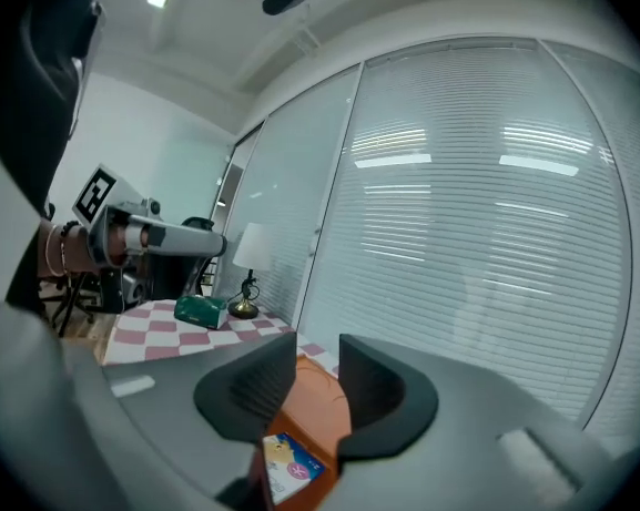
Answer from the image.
- Looking at this photo, what's the depth of the spot at pixel (398, 115)? Report lengths in cm.
- 54.3 cm
- What distance is the orange box at (321, 399) from the camera at? Report lengths in cm.
- 24.5 cm
- in the picture how much farther away the spot at pixel (273, 165) is than the spot at pixel (318, 123)
Report lengths in cm.
- 23.1 cm
- dist the spot at pixel (318, 123) to the orange box at (321, 399)? Report lengths in cm.
- 120.5 cm
- Less than 70 cm between the lens and the spot at pixel (281, 241)?
- no
- Tell me how far into the scene the spot at pixel (295, 268) sits, measured from the camera. Report lengths in cm.
- 75.0 cm
- Estimate how far from the lens the spot at pixel (223, 135) is. Report lengths in cm.
- 187.8 cm
